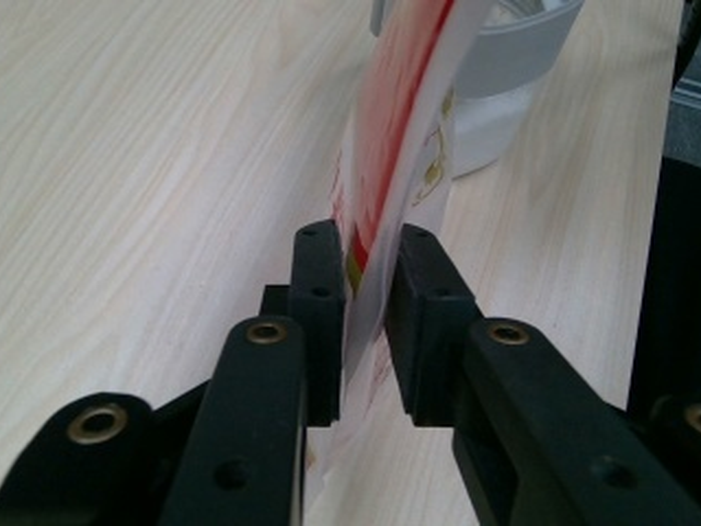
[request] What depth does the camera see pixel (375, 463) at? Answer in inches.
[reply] Close to 8.2 in.
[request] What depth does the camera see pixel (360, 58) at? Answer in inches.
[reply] Close to 12.7 in.
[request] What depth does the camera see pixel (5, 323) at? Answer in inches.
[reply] Close to 9.1 in.
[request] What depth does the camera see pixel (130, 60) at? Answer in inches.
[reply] Close to 12.4 in.
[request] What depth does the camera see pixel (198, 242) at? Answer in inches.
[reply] Close to 10.0 in.
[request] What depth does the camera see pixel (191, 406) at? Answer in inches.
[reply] Close to 2.7 in.
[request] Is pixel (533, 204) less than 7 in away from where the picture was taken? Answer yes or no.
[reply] No.
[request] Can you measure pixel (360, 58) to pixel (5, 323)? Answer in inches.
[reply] The distance is about 10.4 in.
